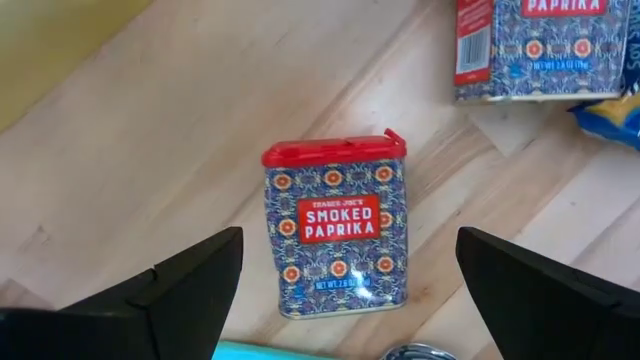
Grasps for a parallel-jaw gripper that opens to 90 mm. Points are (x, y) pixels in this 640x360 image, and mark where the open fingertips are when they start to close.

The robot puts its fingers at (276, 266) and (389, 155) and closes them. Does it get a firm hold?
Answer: No

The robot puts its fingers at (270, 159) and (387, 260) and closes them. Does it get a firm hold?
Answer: No

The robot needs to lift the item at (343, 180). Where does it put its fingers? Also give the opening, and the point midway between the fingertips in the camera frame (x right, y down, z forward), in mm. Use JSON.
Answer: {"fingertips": [[251, 218], [409, 205]], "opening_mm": 88, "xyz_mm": [5, 16, 178]}

